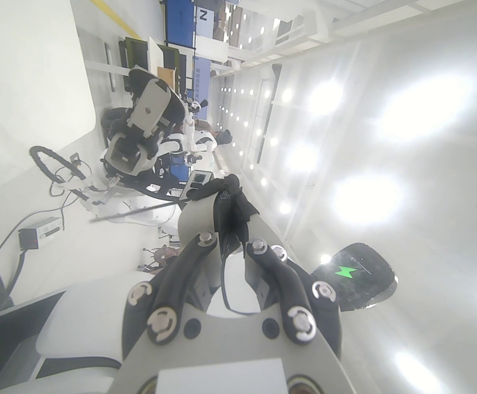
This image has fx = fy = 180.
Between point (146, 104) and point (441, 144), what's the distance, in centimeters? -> 435.2
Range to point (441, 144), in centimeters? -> 292.0
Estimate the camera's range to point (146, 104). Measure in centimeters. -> 17.0
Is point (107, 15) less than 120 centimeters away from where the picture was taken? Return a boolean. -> false
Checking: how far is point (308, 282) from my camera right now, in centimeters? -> 7.8
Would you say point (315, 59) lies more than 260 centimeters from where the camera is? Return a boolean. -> true
